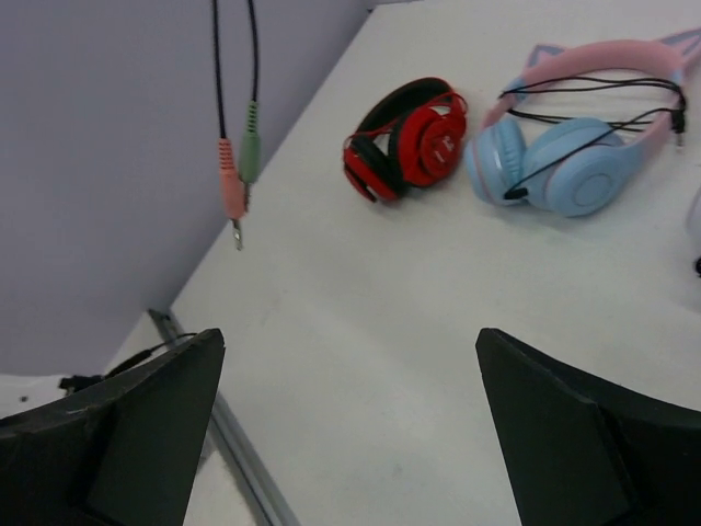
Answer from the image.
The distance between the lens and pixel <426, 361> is 0.430 metres.
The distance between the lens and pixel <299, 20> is 0.785 metres.
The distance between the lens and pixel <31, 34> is 0.587 metres.
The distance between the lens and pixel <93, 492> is 0.075 metres.
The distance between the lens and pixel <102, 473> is 0.077 metres.
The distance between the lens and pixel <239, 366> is 0.602 metres.
